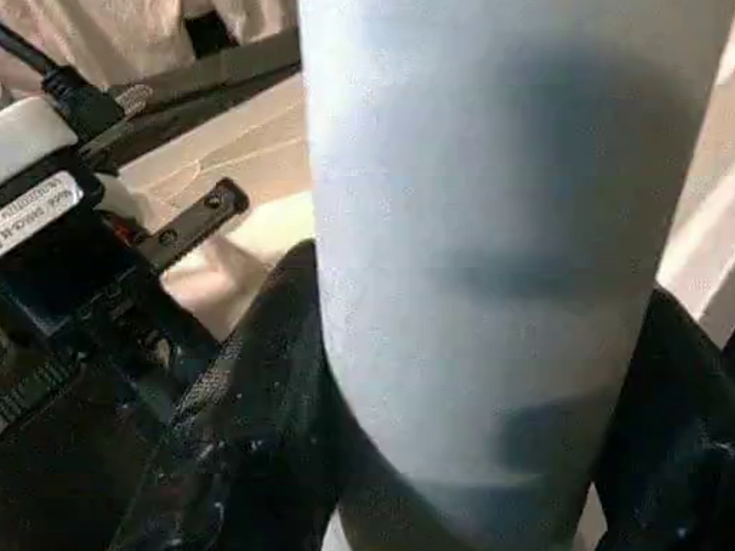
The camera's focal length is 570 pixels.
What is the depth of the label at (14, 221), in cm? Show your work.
Real span ≈ 1.3 cm
Edges: (4, 206), (26, 239)
Apparent span = √((26 − 4)² + (239 − 206)²) = 40 px
Depth = focal length × real span / apparent span = 570 × 1.3 / 40 = 18.5 cm
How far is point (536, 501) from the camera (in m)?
0.072
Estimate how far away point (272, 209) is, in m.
0.414
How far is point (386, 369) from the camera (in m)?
0.062
